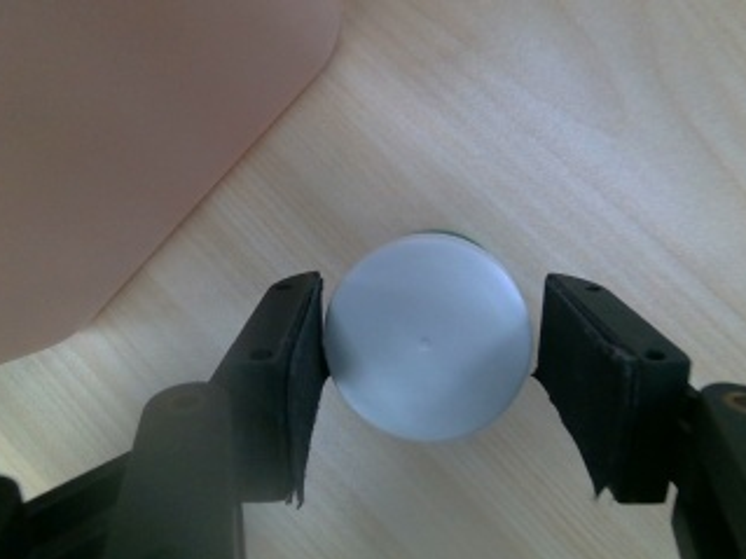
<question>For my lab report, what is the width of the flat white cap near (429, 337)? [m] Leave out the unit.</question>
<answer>0.034</answer>
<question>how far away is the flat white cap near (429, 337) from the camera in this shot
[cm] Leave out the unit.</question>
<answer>8.2</answer>
